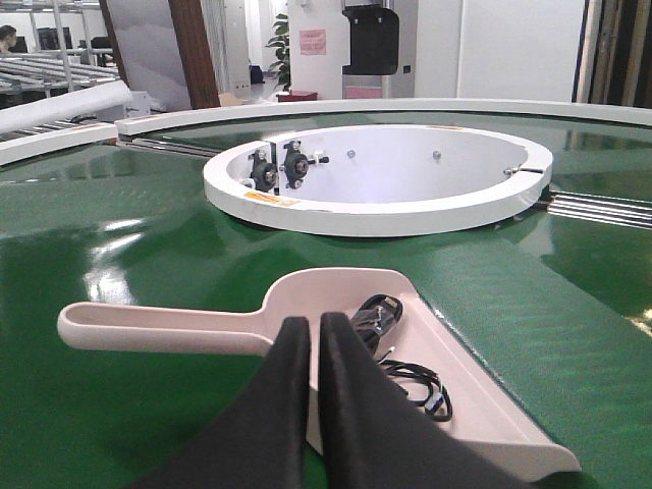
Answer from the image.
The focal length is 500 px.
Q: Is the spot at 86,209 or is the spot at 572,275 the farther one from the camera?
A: the spot at 86,209
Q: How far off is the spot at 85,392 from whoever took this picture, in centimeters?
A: approx. 37.7 cm
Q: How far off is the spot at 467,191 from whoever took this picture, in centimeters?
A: approx. 108.2 cm
